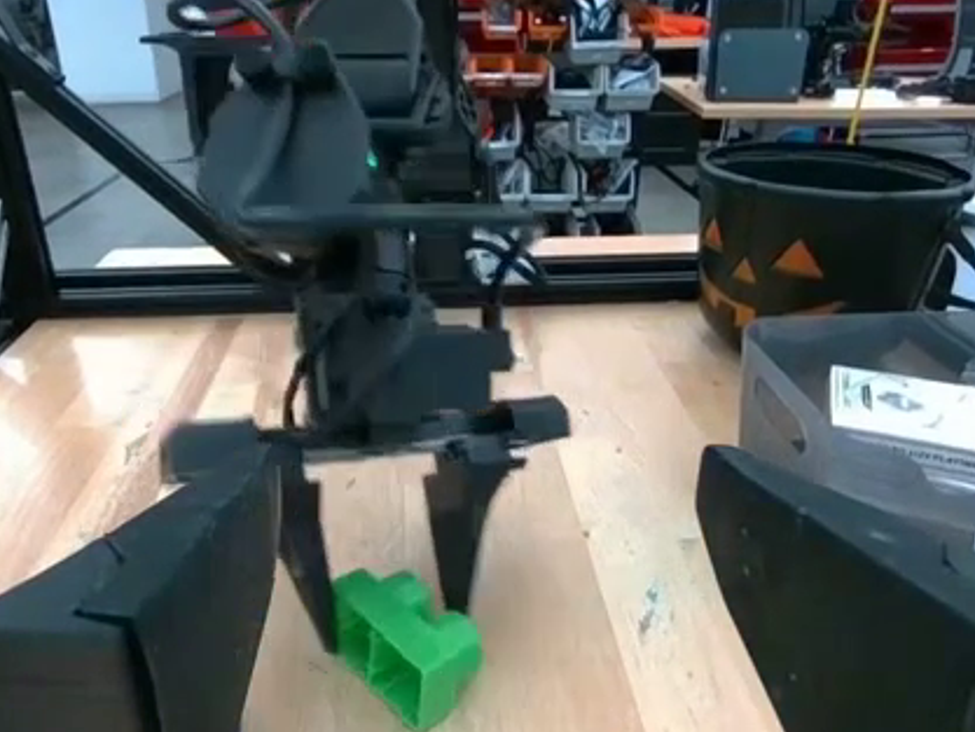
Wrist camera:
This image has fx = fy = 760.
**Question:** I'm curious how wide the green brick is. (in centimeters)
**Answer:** 3.8

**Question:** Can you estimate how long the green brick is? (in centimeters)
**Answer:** 6.5

